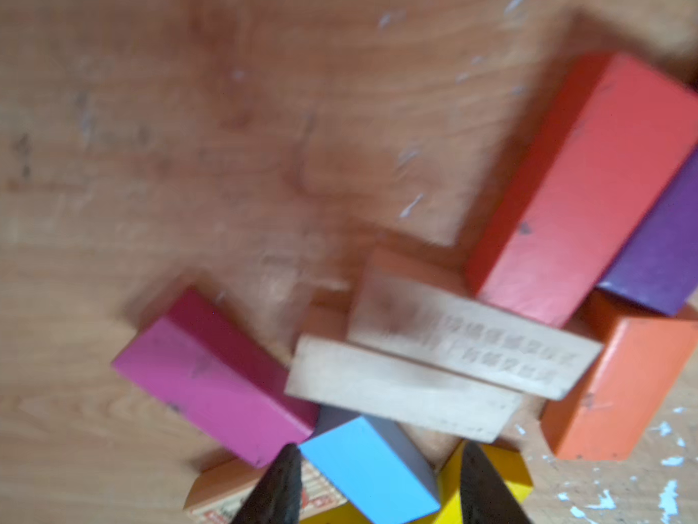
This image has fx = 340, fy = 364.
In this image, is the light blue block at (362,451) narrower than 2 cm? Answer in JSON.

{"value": false}

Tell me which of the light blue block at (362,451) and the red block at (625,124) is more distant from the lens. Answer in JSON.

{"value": "light blue block"}

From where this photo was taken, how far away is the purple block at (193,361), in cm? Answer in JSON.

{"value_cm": 10.4}

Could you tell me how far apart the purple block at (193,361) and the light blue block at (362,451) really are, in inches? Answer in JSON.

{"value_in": 2.6}

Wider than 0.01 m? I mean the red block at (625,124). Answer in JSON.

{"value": true}

